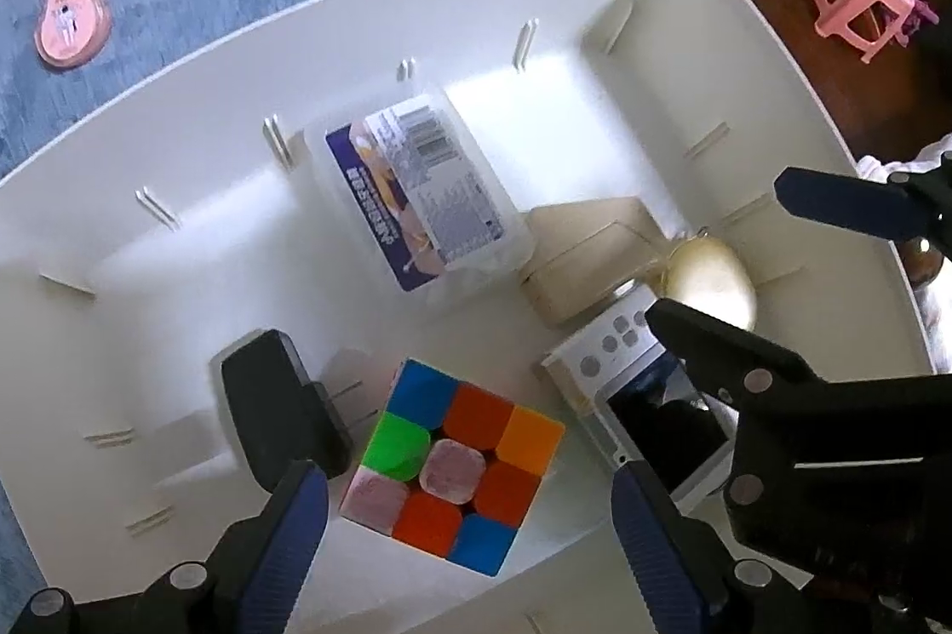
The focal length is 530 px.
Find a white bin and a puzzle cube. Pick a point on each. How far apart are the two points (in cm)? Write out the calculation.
White bin: pixel (37, 311), depth ≈ 15.3 cm
Puzzle cube: pixel (454, 477), depth ≈ 15.4 cm
Difference in the image plane ≈ 17.0 cm
Depth difference = 15.4 - 15.3 = 0.1 cm
Distance = sqrt(difference in the image plane^2 + depth difference^2) = sqrt(17.0^2 + 0.1^2) = 17.0 cm
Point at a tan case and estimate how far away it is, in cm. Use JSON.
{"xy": [587, 256], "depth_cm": 19.7}
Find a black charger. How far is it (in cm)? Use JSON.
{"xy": [276, 413], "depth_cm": 17.9}
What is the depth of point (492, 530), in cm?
15.3
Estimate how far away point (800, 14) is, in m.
1.106
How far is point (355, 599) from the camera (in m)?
0.196
